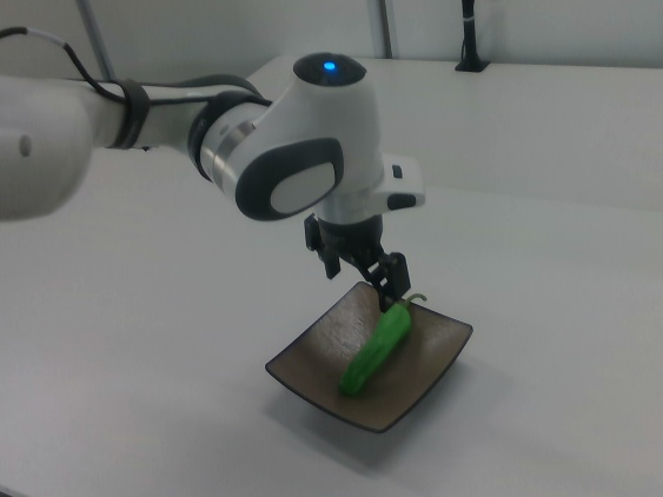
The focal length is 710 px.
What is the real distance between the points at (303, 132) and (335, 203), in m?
0.113
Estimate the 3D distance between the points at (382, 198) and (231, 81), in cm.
19.7
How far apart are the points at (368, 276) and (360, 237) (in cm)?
6.8
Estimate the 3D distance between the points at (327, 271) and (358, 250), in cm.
12.6
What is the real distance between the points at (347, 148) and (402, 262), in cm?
18.4
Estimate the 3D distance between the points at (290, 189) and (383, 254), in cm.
20.2
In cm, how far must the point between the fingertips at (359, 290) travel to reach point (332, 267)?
4.6
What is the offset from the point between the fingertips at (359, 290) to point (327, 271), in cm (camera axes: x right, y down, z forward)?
-4.1, -2.4, 0.4
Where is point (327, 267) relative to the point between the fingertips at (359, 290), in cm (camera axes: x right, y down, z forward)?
-4.1, -2.9, -0.1
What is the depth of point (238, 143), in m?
0.660
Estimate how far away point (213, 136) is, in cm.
68.0
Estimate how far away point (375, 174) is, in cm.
75.2
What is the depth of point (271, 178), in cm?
65.0
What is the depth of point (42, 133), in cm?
50.3
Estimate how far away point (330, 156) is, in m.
0.676
